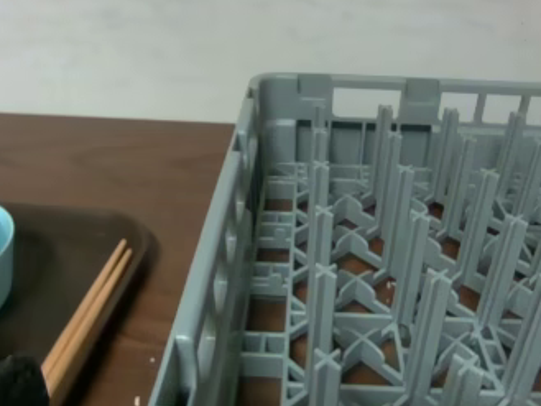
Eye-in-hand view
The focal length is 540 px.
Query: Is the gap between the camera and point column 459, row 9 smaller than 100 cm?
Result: yep
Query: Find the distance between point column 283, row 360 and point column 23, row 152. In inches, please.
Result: 15.0 in
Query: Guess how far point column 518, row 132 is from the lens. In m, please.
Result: 0.408 m
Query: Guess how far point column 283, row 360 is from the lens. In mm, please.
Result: 287 mm
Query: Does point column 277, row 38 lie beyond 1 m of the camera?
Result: nope
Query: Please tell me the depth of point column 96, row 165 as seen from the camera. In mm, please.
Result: 518 mm
